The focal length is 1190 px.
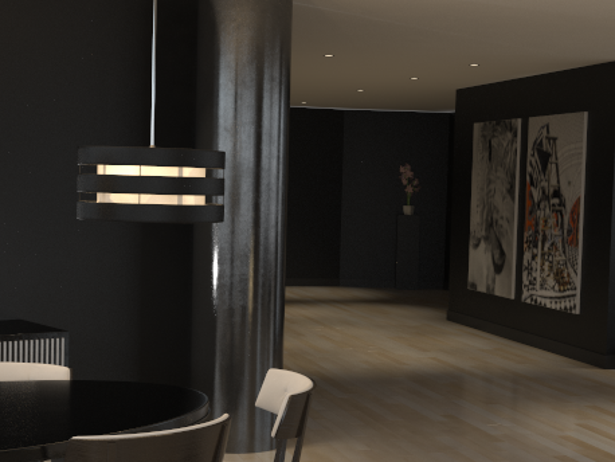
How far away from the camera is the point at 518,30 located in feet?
28.4

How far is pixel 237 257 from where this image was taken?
6795 mm

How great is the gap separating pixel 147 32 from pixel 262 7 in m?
0.78

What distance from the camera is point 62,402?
4.22 meters

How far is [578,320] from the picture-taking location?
10955 millimetres

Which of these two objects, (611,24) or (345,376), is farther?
(345,376)

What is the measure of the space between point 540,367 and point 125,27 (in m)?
5.25

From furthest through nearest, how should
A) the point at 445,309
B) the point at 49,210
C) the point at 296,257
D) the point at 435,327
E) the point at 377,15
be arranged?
the point at 296,257 > the point at 445,309 > the point at 435,327 > the point at 377,15 > the point at 49,210

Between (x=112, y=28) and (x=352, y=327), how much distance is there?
22.2 feet

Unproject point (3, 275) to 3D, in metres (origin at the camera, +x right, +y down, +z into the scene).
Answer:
(-1.68, 0.25, 6.62)

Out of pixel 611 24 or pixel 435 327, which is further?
pixel 435 327

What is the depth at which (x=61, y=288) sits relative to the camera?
6829 millimetres

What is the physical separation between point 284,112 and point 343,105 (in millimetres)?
10600

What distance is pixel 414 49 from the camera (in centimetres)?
1006

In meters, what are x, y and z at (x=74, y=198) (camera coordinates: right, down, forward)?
(-1.33, -0.19, 6.86)

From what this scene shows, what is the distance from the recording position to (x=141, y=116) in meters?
7.10

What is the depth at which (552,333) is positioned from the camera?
37.5ft

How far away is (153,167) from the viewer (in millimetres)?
4202

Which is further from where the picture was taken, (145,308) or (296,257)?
(296,257)

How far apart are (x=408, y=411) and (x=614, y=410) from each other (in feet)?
5.01

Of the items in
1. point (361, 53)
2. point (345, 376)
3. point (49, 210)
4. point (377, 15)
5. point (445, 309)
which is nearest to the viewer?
point (49, 210)

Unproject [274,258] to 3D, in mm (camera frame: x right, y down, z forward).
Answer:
(-189, 161, 6894)

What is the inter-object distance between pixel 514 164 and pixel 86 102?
6.38 meters
